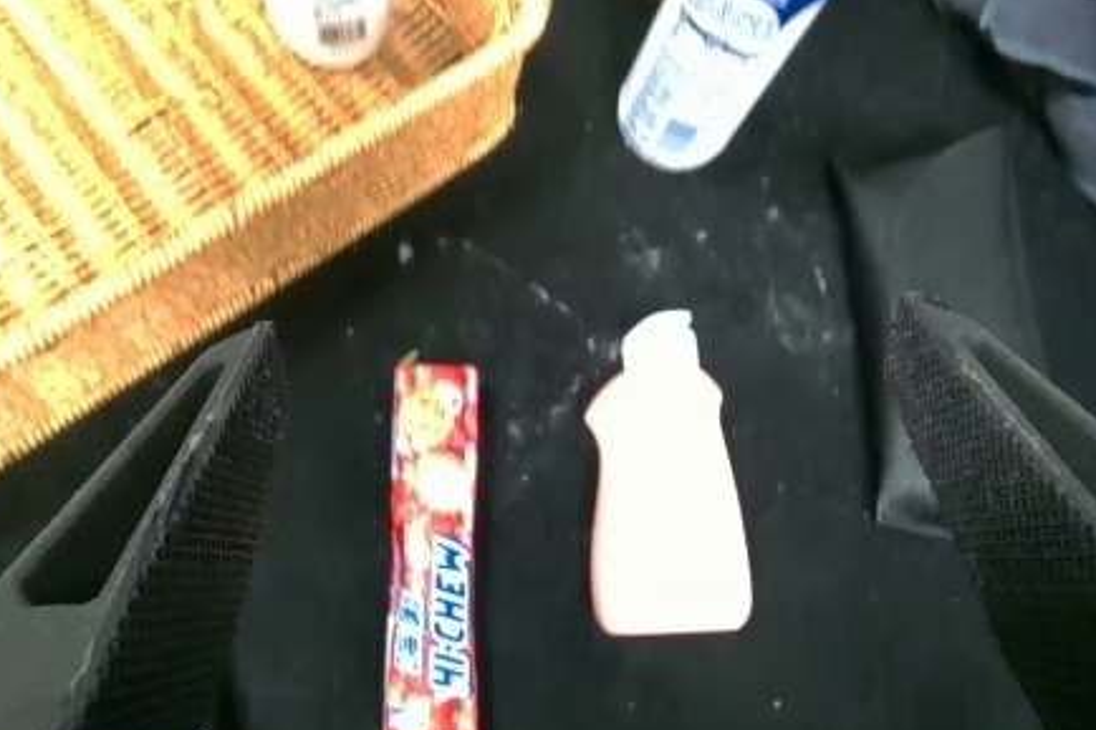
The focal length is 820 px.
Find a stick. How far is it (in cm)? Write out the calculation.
Pixel: (440, 554)
Opposite edges: (393, 561), (474, 562)
Size in the image = √((474 − 393)² + (562 − 561)²) = 81 px
True size ≈ 2.7 cm
Distance = focal length × true size / size in the image = 820 × 2.7 / 81 = 27.3 cm
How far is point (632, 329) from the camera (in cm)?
33.0
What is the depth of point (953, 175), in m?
0.340
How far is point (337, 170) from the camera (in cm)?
26.6
